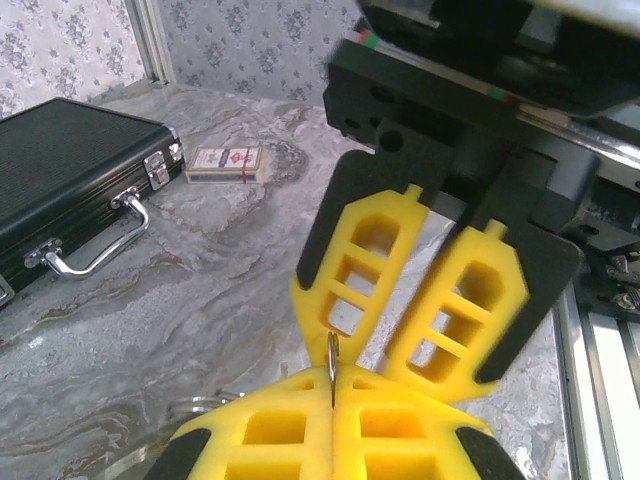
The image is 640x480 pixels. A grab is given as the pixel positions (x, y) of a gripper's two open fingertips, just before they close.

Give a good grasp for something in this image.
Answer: [[224, 187], [269, 154]]

